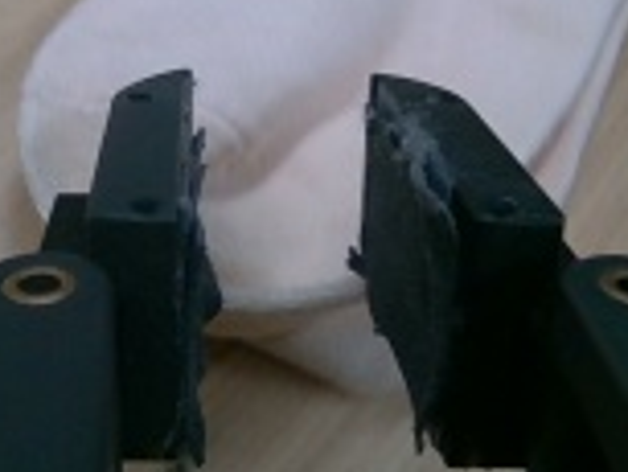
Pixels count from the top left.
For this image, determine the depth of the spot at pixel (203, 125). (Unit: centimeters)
Somewhere near 11.8 centimeters.

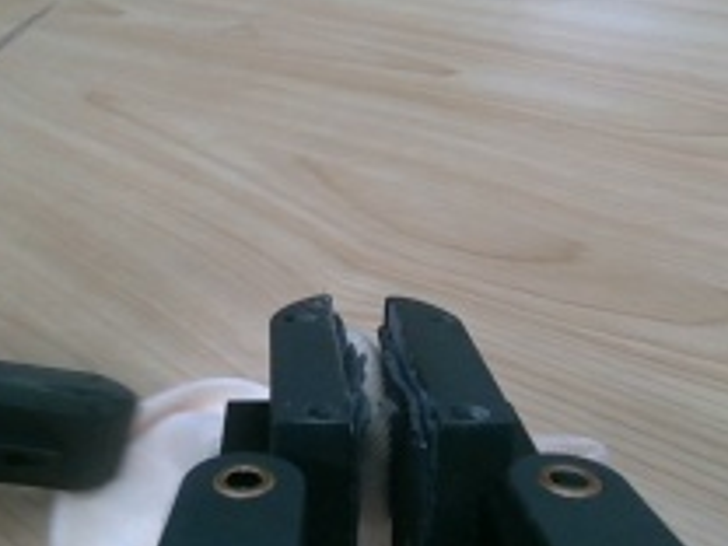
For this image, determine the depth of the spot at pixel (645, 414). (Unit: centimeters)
Somewhere near 17.3 centimeters.

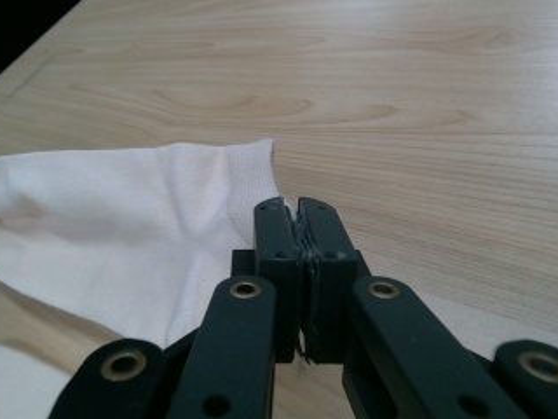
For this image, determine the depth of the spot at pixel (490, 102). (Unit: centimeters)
Somewhere near 18.5 centimeters.

